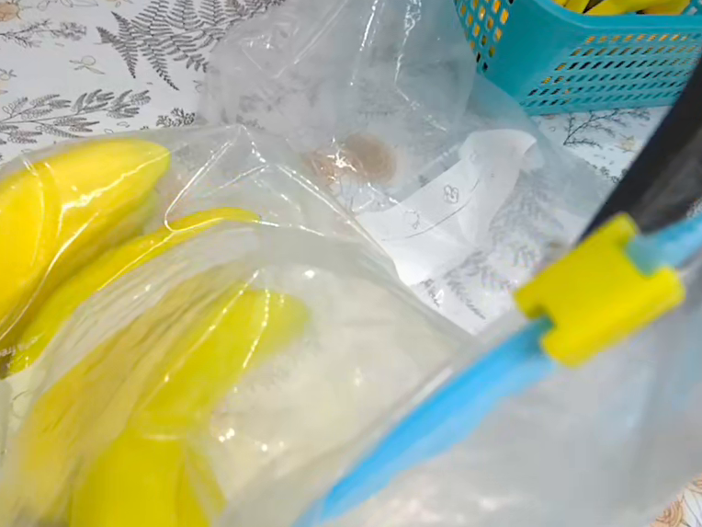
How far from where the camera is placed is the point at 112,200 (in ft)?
0.718

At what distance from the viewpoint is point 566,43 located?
40.0cm

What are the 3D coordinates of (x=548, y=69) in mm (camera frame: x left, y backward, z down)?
(-124, -426, -118)

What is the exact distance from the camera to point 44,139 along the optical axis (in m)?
0.331

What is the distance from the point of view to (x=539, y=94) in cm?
46.0

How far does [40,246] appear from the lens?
19.8 centimetres

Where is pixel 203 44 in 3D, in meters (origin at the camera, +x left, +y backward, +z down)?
(0.103, -0.417, -0.142)

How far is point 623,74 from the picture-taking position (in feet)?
1.546

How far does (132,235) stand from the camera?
22.6 cm

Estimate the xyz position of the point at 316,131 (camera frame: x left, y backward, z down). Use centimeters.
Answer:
(2.5, -40.8, -8.1)

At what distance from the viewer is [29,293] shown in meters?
0.194

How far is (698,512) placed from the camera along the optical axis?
1.158 ft
